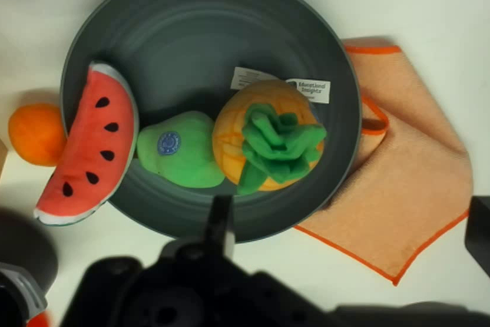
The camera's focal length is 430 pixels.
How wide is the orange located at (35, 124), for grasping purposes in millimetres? 44
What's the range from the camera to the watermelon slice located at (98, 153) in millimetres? 341
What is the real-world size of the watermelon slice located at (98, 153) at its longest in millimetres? 122
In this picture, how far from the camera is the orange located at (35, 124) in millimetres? 358
